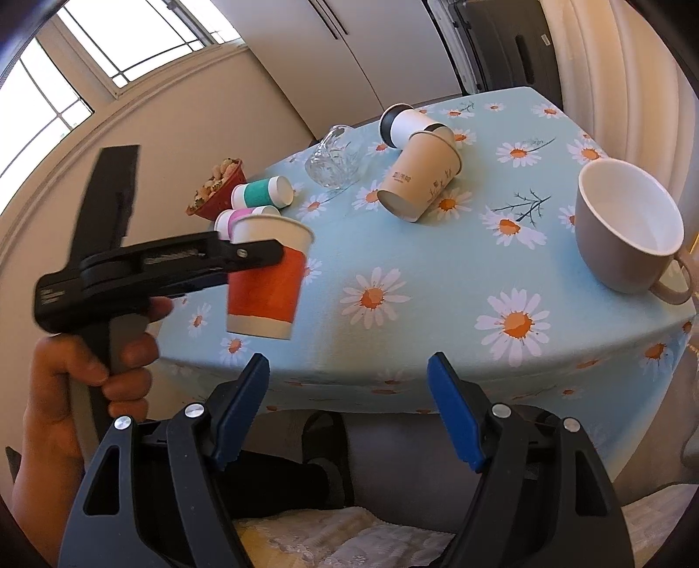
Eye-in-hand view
What's the camera's distance to the red cup seen at [267, 280], in mm? Answer: Around 189 mm.
What's the camera's distance to the spot at [444, 226], in mm? Answer: Around 255 mm.
What's the camera's distance to the spot at [250, 511], in mm? Answer: Around 275 mm.
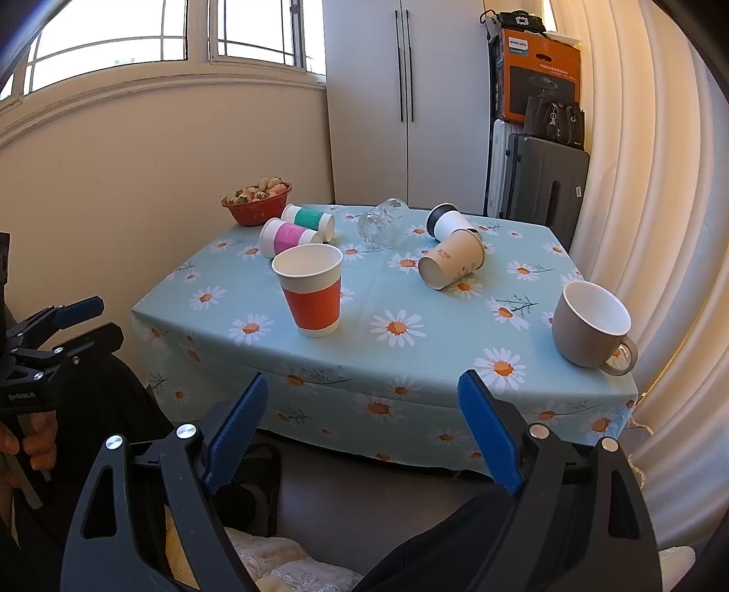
What's the camera's distance to the tan paper cup seen at [450, 265], in mm? Answer: Around 360 mm.
What's the camera's distance to the orange-banded paper cup seen at [312, 289], in mm? Answer: Around 278 mm.
What's the camera's distance to the pink-banded cup seen at [289, 237], in mm? Answer: Around 438 mm.
